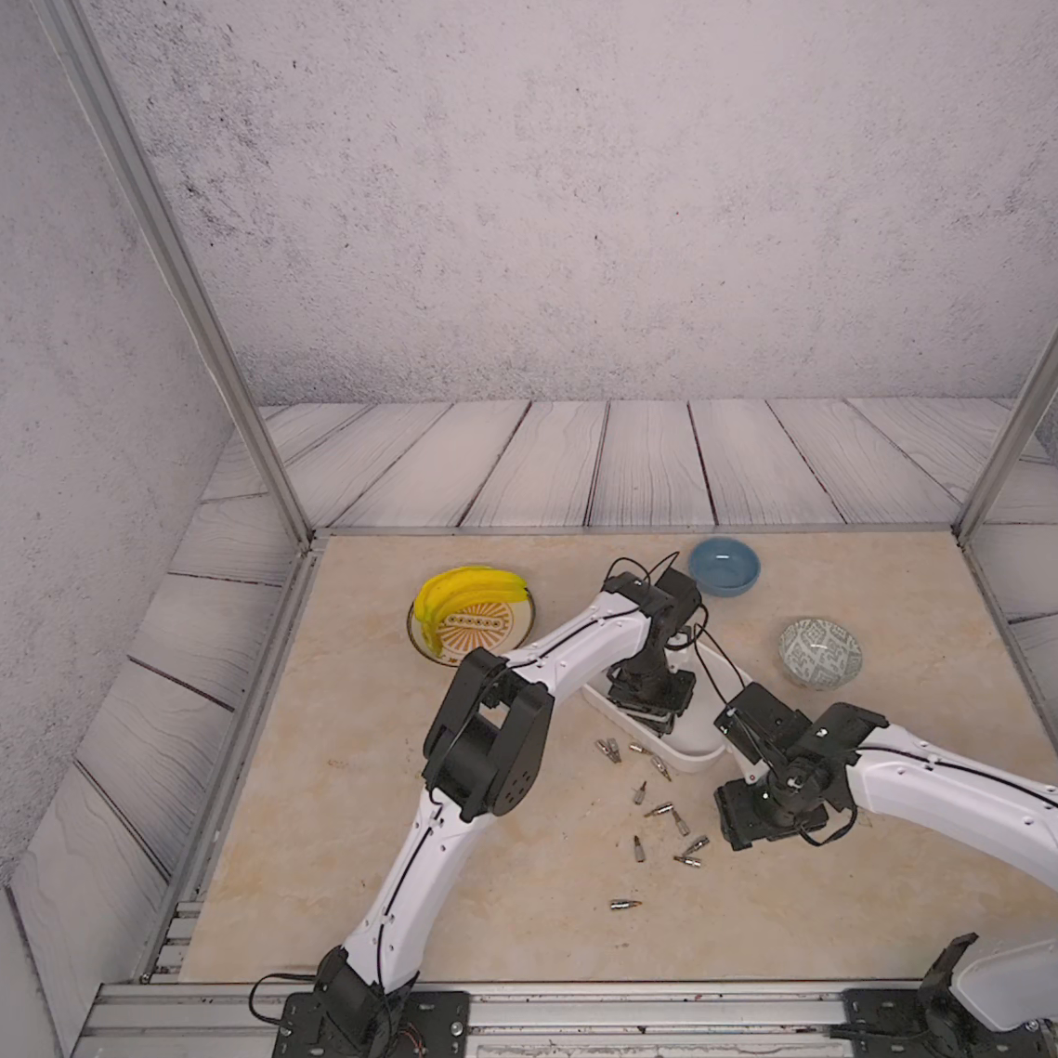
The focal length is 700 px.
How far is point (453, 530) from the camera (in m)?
1.263
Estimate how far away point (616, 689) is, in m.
0.914
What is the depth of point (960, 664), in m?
1.054
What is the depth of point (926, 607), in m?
1.127
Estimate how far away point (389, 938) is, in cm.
63.3
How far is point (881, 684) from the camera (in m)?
1.031
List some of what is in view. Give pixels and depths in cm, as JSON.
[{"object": "silver bit cluster", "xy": [658, 764], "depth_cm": 93.9}, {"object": "blue ceramic bowl", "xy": [722, 566], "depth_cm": 116.2}, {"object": "yellow banana bunch", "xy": [443, 593], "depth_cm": 107.5}]
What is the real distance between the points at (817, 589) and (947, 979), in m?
0.626
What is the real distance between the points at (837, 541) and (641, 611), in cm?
62.3
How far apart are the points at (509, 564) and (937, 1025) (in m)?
0.838
